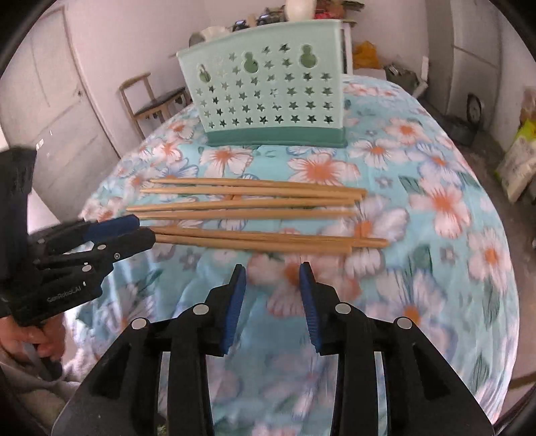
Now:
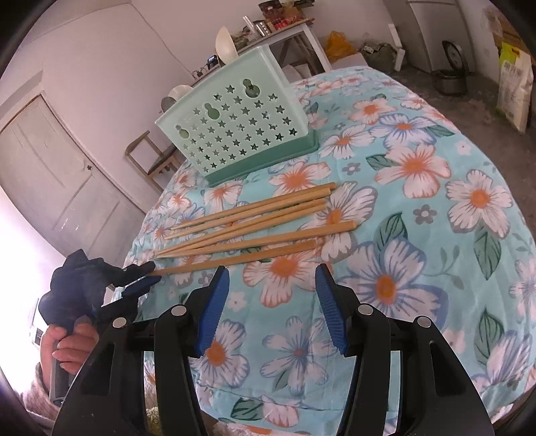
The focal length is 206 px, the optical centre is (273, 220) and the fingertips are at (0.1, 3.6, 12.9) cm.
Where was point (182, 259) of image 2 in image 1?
[159, 223]
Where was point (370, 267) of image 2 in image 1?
[399, 294]
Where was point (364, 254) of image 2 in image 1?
[394, 279]
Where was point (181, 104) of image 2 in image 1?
[216, 44]
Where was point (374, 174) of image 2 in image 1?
[406, 196]
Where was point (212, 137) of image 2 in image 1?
[236, 91]
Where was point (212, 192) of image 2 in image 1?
[214, 153]
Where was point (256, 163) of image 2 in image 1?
[273, 137]
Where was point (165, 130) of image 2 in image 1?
[184, 67]
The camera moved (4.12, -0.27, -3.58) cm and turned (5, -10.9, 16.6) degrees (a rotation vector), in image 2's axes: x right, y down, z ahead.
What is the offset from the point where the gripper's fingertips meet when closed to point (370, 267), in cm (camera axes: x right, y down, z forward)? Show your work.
In image 1: (399, 294)
Lens distortion: too large to triangulate
Estimated depth ~ 11.6 cm
Right of the camera ~ 6.0 cm
Down from the camera ~ 2.9 cm
From the fingertips = (right, down, depth) - fingertips = (6.0, 2.9, 11.6) - (0.1, 3.6, 12.9) = (5.9, -0.7, -1.3) cm
If I closed now, would that point be between the fingertips? no
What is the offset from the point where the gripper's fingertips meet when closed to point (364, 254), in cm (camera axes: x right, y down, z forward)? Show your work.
In image 1: (394, 279)
Lens distortion: too large to triangulate
Estimated depth ~ 12.4 cm
Right of the camera ~ 6.0 cm
Down from the camera ~ 2.2 cm
From the fingertips = (right, down, depth) - fingertips = (6.0, 2.2, 12.4) - (0.1, 3.6, 12.9) = (5.9, -1.4, -0.5) cm
If I closed now, would that point be between the fingertips? no
